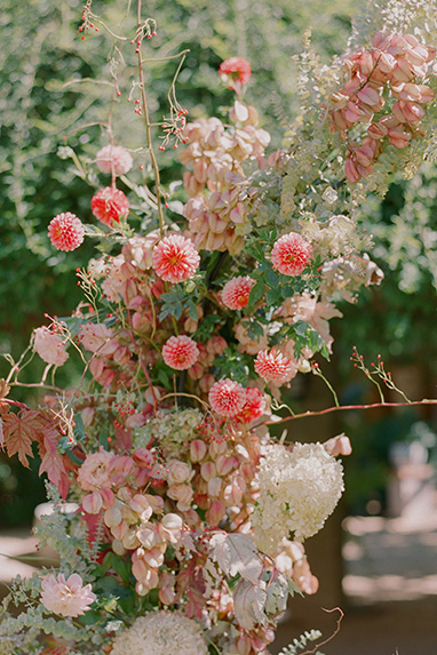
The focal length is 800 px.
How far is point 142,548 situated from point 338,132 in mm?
1066

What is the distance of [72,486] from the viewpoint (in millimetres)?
2122

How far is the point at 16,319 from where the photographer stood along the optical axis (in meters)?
3.34

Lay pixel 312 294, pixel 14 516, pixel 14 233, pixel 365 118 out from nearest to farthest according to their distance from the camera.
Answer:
pixel 365 118 < pixel 312 294 < pixel 14 233 < pixel 14 516

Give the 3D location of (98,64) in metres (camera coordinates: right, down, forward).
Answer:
(-0.50, -1.11, 3.38)

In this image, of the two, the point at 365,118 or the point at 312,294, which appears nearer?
the point at 365,118

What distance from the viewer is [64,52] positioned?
3.46m

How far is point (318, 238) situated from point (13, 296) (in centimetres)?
183

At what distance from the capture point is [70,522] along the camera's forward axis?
2123mm

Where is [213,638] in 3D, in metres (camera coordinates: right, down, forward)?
(-0.01, 0.80, 2.04)

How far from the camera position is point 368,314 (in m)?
3.63

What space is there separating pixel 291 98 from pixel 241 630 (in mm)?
2124

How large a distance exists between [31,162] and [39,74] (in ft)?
1.55

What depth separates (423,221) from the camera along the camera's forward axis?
128 inches

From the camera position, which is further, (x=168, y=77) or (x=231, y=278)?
(x=168, y=77)

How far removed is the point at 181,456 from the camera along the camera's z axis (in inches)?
79.8

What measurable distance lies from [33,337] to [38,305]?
1.38m

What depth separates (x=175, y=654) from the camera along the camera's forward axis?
1.78 metres

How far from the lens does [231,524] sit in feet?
7.02

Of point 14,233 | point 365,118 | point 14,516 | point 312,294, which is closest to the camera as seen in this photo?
point 365,118

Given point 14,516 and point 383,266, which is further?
point 14,516

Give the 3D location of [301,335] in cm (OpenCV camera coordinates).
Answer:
(20, 2, 197)

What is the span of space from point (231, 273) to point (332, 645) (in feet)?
10.7
